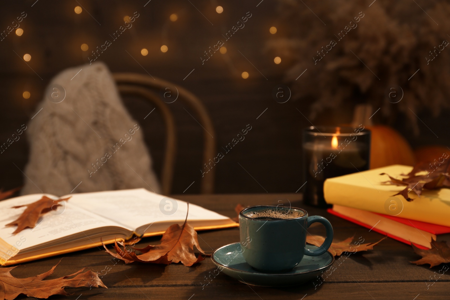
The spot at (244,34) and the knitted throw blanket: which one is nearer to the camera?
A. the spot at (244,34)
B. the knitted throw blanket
B.
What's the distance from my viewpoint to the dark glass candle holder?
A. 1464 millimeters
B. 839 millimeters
B.
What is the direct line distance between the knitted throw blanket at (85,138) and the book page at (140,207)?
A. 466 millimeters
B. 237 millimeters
A.
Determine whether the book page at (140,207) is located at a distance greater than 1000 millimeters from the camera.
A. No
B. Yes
A.
